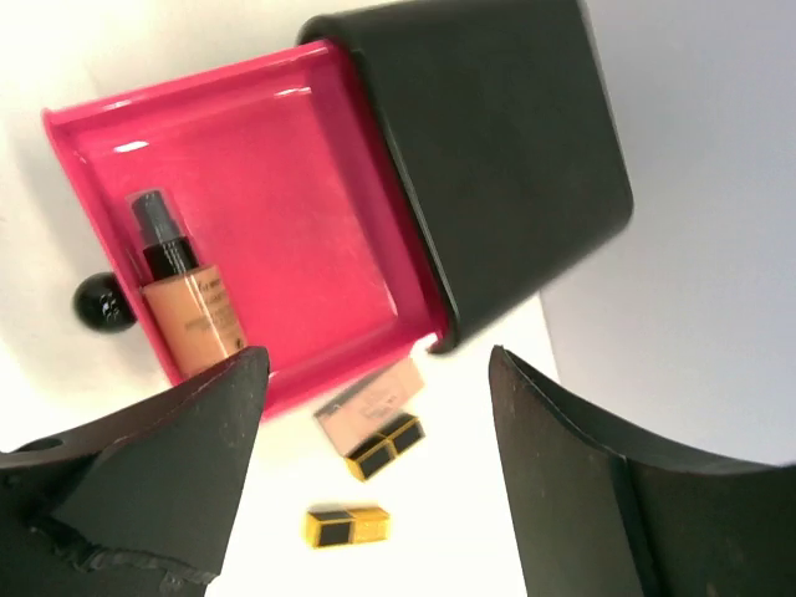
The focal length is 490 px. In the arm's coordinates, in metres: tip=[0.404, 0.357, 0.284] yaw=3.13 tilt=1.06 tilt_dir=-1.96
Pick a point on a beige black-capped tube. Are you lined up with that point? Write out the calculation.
Beige black-capped tube: at (188, 305)
Where the gripper would land if it went straight down: (198, 343)
Offset right in the picture ≈ -0.032 m
Offset up in the picture ≈ 0.022 m
Picture right, in the arm's axes = (cos(yaw), sin(yaw)) = (cos(3.13), sin(3.13)) = (-1.000, 0.012)
Picture up, in the arm's axes = (-sin(yaw), cos(yaw)) = (-0.012, -1.000)
Move = offset right * picture right + offset up * picture up = -0.032 * (-1.000, 0.012) + 0.022 * (-0.012, -1.000) = (0.032, -0.022) m
New position = tip + move = (0.404, 0.357) + (0.032, -0.022) = (0.436, 0.335) m
Length of the move = sqrt(0.032^2 + (-0.022)^2) = 0.039 m
Lined up (within 0.02 m)? 0.039 >= 0.02, so no
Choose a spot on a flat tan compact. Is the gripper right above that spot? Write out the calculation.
Flat tan compact: at (370, 401)
Where the gripper would land if it went straight down: (198, 343)
Offset right in the picture ≈ 0.147 m
Offset up in the picture ≈ -0.051 m
Picture right, in the arm's axes = (cos(yaw), sin(yaw)) = (cos(3.13), sin(3.13)) = (-1.000, 0.012)
Picture up, in the arm's axes = (-sin(yaw), cos(yaw)) = (-0.012, -1.000)
Move = offset right * picture right + offset up * picture up = 0.147 * (-1.000, 0.012) + (-0.051) * (-0.012, -1.000) = (-0.146, 0.053) m
New position = tip + move = (0.404, 0.357) + (-0.146, 0.053) = (0.258, 0.410) m
Length of the move = sqrt((-0.146)^2 + 0.053^2) = 0.155 m
Lined up (within 0.02 m)? 0.155 >= 0.02, so no
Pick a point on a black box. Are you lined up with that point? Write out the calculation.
Black box: at (498, 138)
Where the gripper would land if it went straight down: (198, 343)
Offset right in the picture ≈ 0.123 m
Offset up in the picture ≈ 0.122 m
Picture right, in the arm's axes = (cos(yaw), sin(yaw)) = (cos(3.13), sin(3.13)) = (-1.000, 0.012)
Picture up, in the arm's axes = (-sin(yaw), cos(yaw)) = (-0.012, -1.000)
Move = offset right * picture right + offset up * picture up = 0.123 * (-1.000, 0.012) + 0.122 * (-0.012, -1.000) = (-0.124, -0.121) m
New position = tip + move = (0.404, 0.357) + (-0.124, -0.121) = (0.280, 0.236) m
Length of the move = sqrt((-0.124)^2 + (-0.121)^2) = 0.173 m
Lined up (within 0.02 m)? 0.173 >= 0.02, so no
